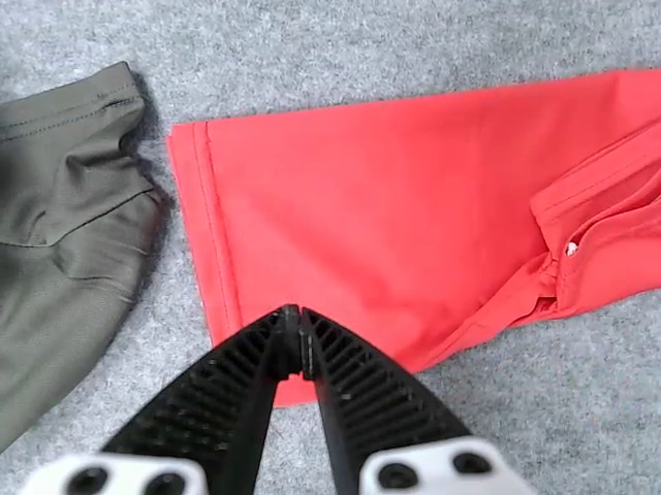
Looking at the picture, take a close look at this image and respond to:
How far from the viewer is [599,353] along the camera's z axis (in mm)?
263

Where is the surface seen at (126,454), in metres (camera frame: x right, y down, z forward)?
(-0.031, 0.035, 0.077)

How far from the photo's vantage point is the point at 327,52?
26.0cm

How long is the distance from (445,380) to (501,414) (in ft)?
0.122

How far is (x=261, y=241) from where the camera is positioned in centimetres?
25.9

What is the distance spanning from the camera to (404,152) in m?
0.257

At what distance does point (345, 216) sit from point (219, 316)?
0.296 feet

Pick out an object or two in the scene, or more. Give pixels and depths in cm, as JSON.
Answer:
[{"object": "olive shirt", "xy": [63, 236], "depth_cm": 24.8}, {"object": "red shirt", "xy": [392, 205], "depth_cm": 26.0}]

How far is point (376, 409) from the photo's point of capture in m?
0.089

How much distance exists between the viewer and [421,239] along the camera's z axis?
262mm

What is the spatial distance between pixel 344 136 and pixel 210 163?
0.075 metres

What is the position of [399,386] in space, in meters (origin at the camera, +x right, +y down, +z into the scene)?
(0.016, 0.029, 0.095)

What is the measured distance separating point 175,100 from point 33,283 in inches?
4.89

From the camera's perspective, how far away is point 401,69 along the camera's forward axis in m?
0.261

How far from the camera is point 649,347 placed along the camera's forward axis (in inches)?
10.30
